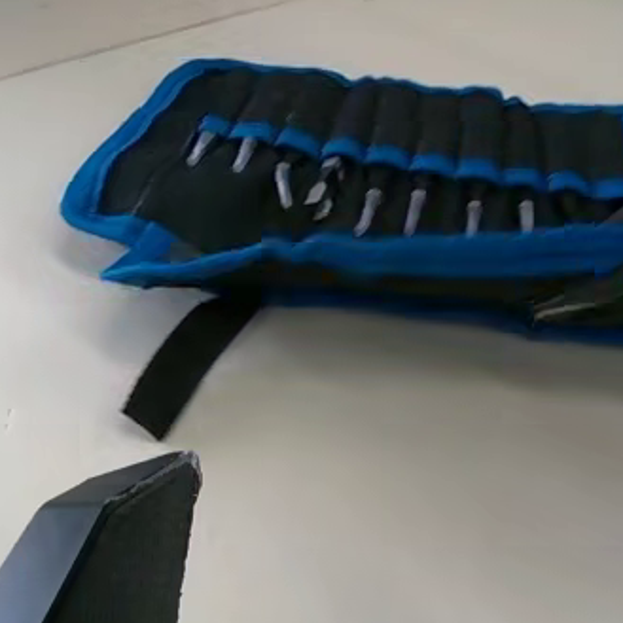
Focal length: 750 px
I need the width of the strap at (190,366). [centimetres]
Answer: 1.5 cm
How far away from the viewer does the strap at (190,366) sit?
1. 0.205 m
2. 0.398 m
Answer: 1
